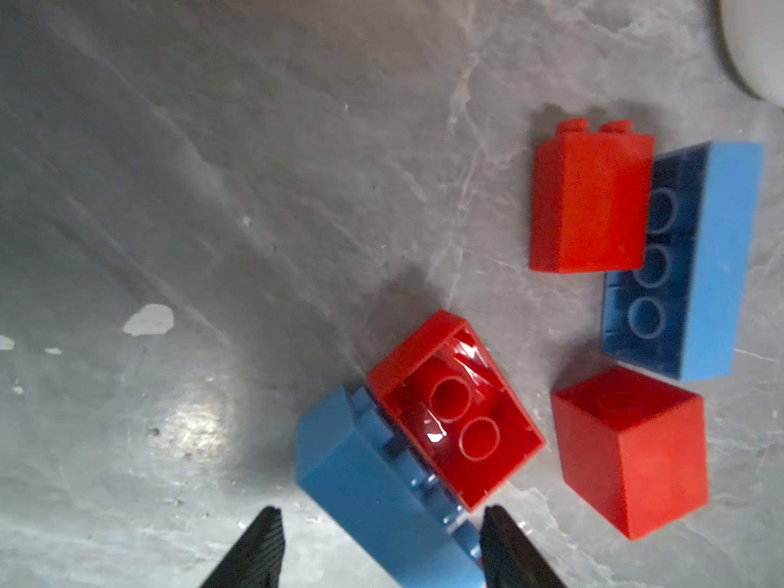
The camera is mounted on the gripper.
**After swapping the red brick at pixel 452,428 with the longer blue brick at pixel 687,265, is the red brick at pixel 452,428 on the left or right side of the longer blue brick at pixel 687,265, as seen by the camera?**
right

**To set a cup at the far right of the pair in the image, next to which object should it go, the red brick at pixel 452,428 or the longer blue brick at pixel 687,265?**
the longer blue brick

